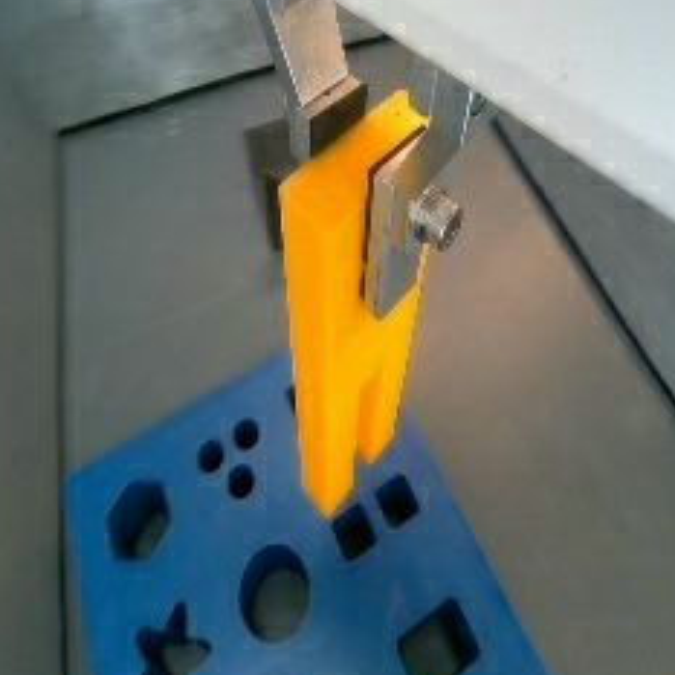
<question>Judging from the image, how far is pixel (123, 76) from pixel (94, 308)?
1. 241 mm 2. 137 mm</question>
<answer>1.</answer>
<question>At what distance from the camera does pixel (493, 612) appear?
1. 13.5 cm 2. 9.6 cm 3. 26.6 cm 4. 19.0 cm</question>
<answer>3.</answer>
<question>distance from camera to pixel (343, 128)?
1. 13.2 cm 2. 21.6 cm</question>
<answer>1.</answer>
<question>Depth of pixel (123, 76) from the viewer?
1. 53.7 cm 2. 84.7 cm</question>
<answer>1.</answer>
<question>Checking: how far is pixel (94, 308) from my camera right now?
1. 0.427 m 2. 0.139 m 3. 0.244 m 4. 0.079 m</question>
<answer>1.</answer>
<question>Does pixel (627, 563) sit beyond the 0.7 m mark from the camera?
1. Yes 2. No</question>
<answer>2.</answer>
